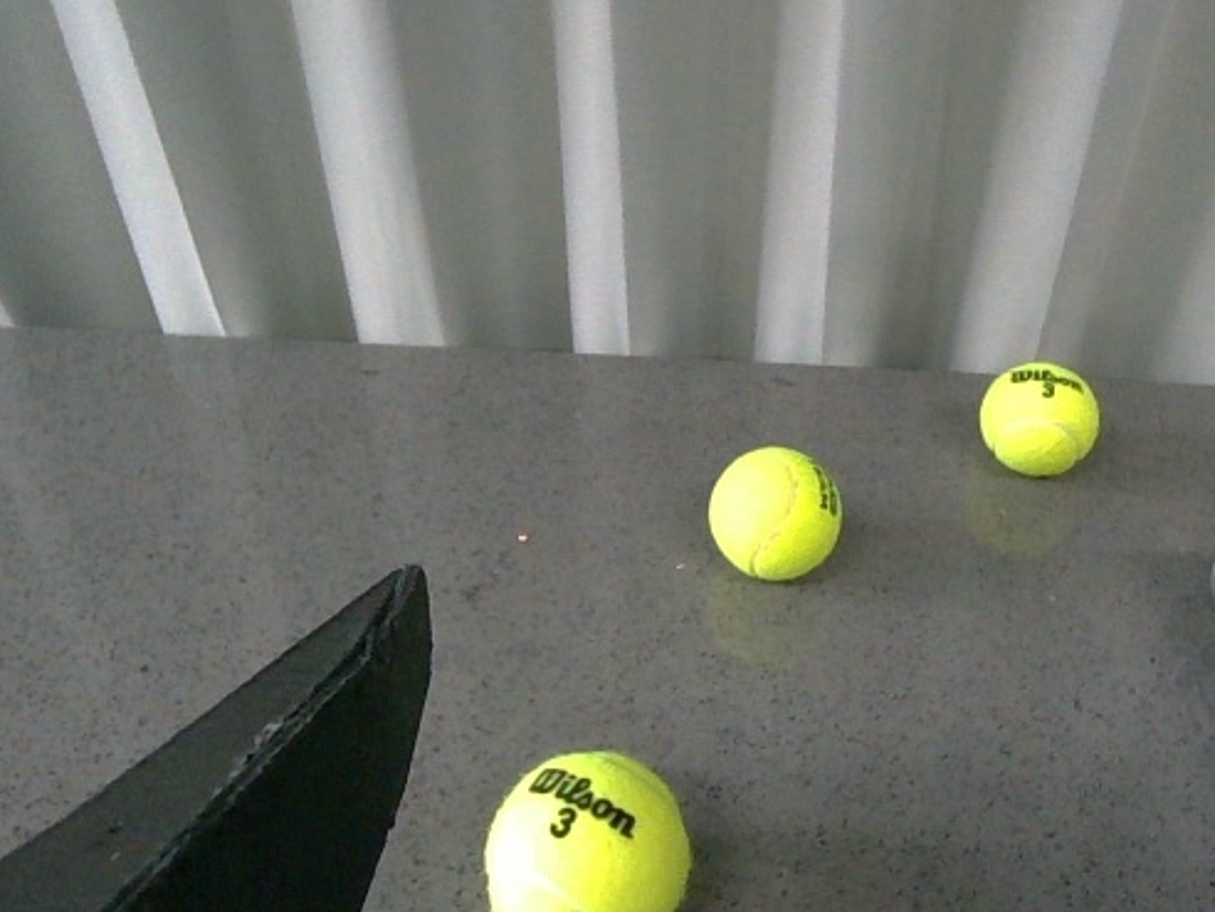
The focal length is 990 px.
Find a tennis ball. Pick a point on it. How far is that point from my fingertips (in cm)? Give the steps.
Where the fingertips would meet: at (821, 610), depth ≈ 10.2 cm
Tennis ball: at (584, 851), depth ≈ 30.7 cm
Forward = object depth − fingertip depth = 30.7 − 10.2 = 20.5 cm
Right of the fingertips ≈ -5.6 cm
Down from the fingertips ≈ 11.9 cm
Distance = √(forward² + right² + down²) = √(20.5² + (-5.6)² + 11.9²) = 24.4 cm
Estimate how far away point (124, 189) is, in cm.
64.1
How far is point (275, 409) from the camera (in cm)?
61.6
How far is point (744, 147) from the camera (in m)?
0.645
